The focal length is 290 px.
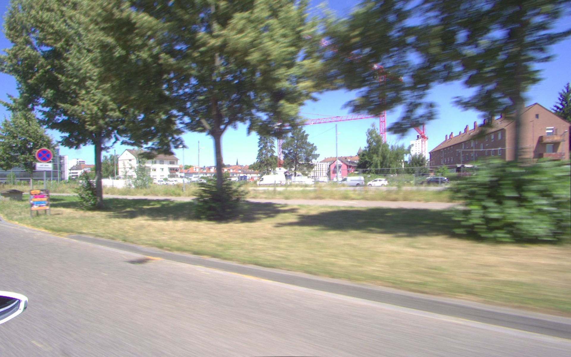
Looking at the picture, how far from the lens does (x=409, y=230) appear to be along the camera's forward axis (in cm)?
819

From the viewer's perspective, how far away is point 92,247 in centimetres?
737

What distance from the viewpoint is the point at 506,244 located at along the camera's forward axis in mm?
6308

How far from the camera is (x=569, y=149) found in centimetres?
5858

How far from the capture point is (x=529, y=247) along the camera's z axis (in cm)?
590

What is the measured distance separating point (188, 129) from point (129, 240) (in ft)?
26.7

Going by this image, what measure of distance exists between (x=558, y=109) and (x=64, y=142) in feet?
259

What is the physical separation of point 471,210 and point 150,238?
776 cm

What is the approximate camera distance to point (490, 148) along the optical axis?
181ft

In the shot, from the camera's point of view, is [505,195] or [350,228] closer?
[505,195]

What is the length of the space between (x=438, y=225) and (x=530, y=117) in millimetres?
59123

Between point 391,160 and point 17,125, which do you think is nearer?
point 17,125

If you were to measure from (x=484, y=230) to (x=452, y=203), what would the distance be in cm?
92

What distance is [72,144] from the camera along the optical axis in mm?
19678

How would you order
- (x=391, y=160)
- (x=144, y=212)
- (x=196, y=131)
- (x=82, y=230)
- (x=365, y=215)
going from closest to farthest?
1. (x=82, y=230)
2. (x=365, y=215)
3. (x=196, y=131)
4. (x=144, y=212)
5. (x=391, y=160)

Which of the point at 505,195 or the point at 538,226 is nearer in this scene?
the point at 538,226

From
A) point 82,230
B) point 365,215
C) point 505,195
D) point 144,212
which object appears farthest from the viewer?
point 144,212

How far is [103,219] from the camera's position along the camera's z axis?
11935mm

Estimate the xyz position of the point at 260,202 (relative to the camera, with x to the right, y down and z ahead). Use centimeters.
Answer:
(-170, 118, 1951)

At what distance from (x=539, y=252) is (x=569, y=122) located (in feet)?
238

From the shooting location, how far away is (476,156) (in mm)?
7208

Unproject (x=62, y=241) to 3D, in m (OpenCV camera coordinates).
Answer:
(-6.23, 1.54, 8.13)

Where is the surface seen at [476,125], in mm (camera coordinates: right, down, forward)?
(4657, -1374, 7127)
